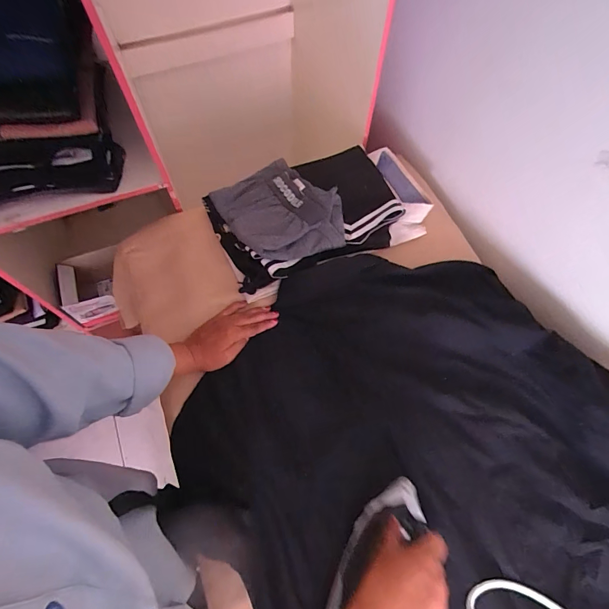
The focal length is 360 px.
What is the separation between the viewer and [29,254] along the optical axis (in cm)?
90.6

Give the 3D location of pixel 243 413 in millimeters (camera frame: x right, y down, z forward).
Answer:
(-92, 166, 553)

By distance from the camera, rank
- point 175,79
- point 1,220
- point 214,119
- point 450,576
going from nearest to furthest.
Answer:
point 450,576 → point 1,220 → point 175,79 → point 214,119

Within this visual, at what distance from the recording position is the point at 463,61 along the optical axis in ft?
2.132

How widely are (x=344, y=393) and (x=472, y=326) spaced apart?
0.229m

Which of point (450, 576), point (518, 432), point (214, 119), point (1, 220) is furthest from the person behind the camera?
point (214, 119)

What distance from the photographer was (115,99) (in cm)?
80.8

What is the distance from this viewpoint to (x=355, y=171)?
72.5cm

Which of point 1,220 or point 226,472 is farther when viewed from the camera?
point 1,220

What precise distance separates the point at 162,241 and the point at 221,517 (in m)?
0.473

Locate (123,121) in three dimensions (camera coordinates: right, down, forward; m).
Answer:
(-0.435, -0.442, 0.877)

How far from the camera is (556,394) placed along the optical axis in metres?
0.532

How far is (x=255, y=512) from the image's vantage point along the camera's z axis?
502 millimetres

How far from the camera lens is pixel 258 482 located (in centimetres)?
52.0

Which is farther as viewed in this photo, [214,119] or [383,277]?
[214,119]

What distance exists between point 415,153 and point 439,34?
21.5 centimetres

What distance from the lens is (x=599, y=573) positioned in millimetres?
454

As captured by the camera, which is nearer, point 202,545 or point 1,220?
point 202,545

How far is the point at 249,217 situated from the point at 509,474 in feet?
1.802

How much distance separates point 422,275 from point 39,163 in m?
0.629

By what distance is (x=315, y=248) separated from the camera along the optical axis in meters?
0.614

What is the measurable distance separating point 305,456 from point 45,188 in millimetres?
592

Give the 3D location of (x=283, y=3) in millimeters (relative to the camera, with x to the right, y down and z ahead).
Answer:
(-43, -626, 759)
